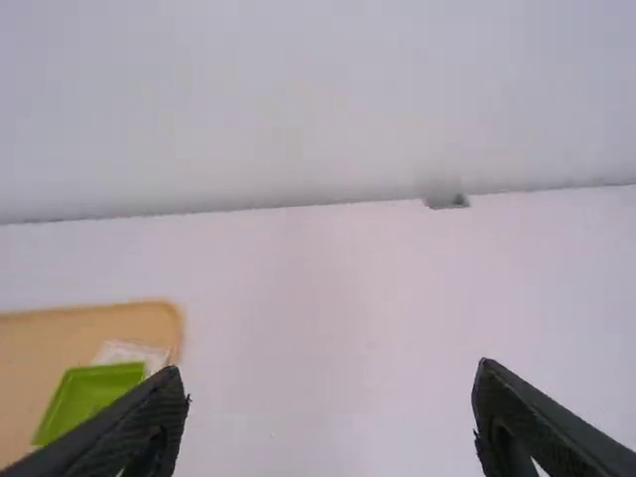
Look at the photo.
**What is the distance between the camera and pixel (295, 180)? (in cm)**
57.1cm

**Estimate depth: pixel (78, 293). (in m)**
0.429m

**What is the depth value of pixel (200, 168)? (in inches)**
21.4in

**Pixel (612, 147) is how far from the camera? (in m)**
0.597m

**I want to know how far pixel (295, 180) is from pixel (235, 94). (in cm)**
14.5cm

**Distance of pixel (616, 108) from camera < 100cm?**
yes

